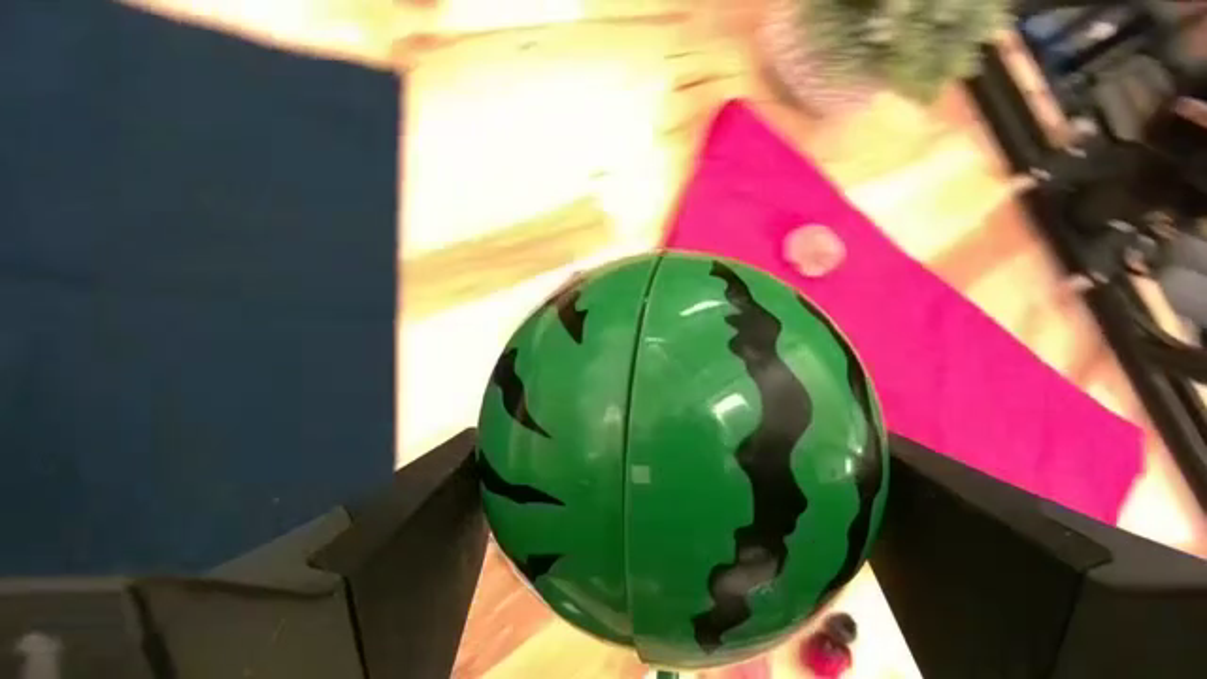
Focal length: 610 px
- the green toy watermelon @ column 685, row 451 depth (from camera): 2.8 in
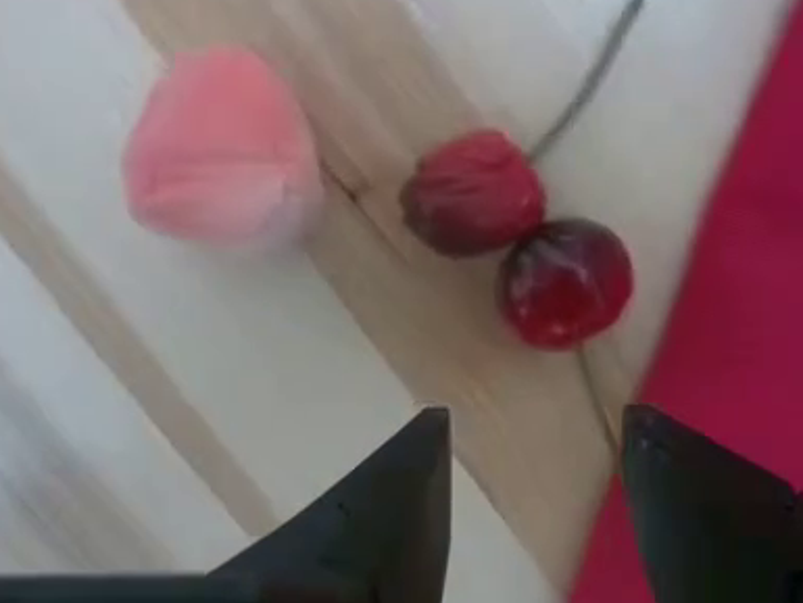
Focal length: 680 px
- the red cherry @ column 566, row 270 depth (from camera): 4.2 in
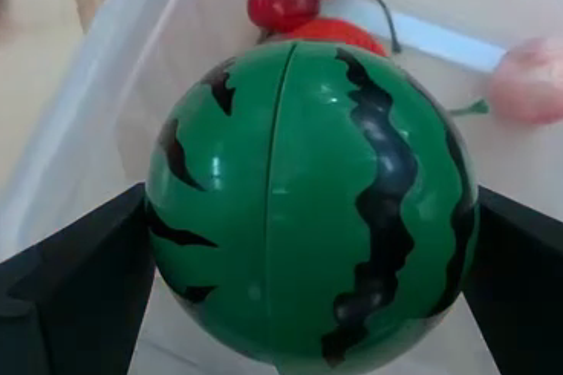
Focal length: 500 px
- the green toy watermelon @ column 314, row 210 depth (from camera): 2.8 in
